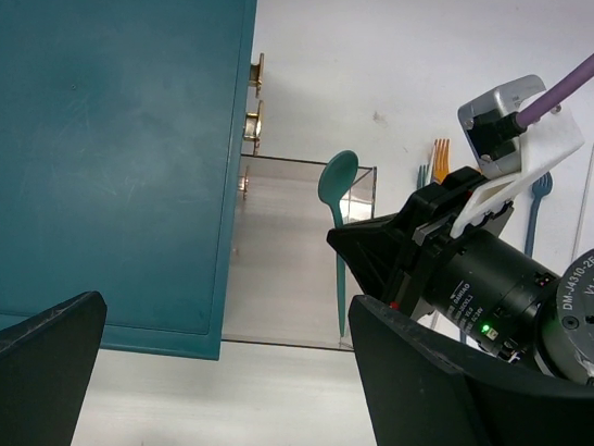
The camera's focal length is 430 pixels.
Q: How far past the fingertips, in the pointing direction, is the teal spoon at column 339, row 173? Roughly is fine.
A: about 17 centimetres
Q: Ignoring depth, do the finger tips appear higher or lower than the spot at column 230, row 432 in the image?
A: higher
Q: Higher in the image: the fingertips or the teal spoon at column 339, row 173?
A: the teal spoon at column 339, row 173
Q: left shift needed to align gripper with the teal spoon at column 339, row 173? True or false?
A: false
